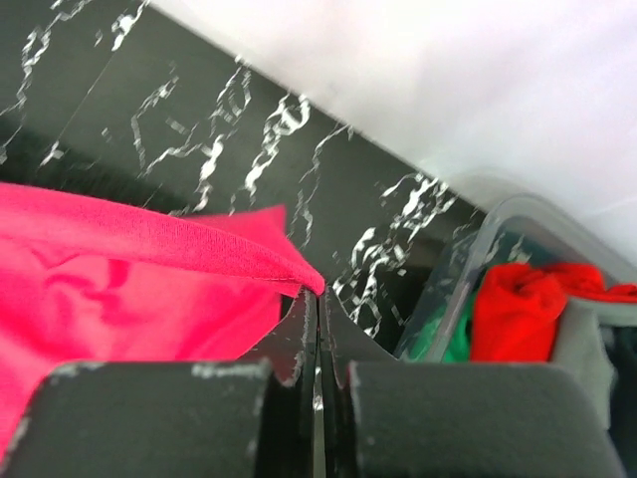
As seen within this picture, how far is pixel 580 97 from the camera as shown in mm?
202

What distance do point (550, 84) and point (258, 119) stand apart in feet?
0.653

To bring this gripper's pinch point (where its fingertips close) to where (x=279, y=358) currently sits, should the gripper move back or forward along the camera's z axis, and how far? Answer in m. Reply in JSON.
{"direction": "back", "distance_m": 0.068}

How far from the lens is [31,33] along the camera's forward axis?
10.17 inches

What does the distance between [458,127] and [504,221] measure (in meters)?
0.073

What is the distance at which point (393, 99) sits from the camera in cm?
27.3

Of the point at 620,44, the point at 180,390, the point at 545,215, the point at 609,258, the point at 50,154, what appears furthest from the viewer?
the point at 609,258

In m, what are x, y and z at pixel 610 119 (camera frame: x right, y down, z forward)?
(0.155, -0.066, 0.207)

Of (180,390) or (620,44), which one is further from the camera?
(620,44)

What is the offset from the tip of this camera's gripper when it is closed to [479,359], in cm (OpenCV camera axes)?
(10.3, 5.6, 10.1)

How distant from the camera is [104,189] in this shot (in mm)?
267

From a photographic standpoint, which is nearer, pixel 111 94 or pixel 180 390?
pixel 180 390

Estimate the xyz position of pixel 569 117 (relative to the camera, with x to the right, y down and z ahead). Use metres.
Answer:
(0.140, -0.071, 0.218)

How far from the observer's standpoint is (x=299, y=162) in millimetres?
313

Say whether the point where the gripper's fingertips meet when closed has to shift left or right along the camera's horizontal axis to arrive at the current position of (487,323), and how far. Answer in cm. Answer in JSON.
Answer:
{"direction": "right", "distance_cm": 10.5}

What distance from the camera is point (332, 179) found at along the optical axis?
0.322 m

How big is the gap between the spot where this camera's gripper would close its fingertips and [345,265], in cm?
17.3

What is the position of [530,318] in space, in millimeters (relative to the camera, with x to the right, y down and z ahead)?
(125, 45, 233)

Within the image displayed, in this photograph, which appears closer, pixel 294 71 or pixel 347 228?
pixel 294 71

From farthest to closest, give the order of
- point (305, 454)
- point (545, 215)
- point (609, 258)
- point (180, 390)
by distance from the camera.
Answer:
point (609, 258) > point (545, 215) > point (305, 454) > point (180, 390)

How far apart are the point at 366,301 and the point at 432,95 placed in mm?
165

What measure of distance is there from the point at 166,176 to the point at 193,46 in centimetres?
10.3

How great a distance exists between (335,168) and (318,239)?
61mm

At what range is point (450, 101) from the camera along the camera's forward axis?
25.0 cm

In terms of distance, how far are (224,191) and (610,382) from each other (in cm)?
28.0

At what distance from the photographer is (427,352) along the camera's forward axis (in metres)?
0.250

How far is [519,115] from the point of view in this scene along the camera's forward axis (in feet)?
0.768
